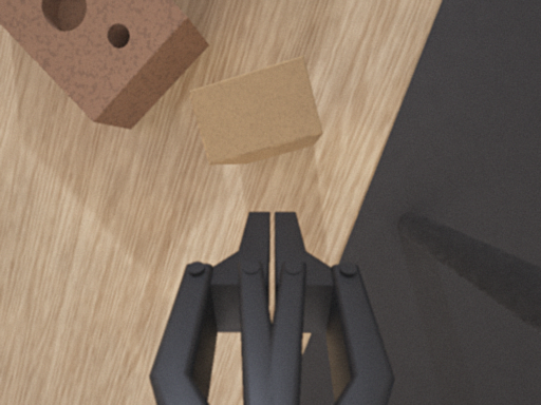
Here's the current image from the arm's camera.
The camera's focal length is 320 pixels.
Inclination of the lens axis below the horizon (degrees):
81°
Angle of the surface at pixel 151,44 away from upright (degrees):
90°
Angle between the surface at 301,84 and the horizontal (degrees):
0°
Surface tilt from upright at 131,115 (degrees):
0°
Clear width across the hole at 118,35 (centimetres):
1.5 cm
